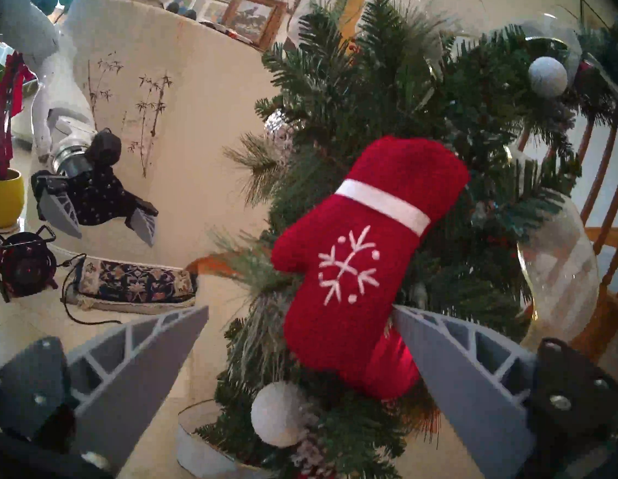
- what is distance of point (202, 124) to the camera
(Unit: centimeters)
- About 134.3cm from the camera.
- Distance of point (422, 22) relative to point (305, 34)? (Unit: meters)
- Around 0.144m.
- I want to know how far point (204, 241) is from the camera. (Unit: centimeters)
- The camera is 164.9cm from point (204, 241).
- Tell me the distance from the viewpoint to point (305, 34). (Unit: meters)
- 0.261m from the camera.
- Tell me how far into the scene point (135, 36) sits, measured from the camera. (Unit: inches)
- Around 41.1in.
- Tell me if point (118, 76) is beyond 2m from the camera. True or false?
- False
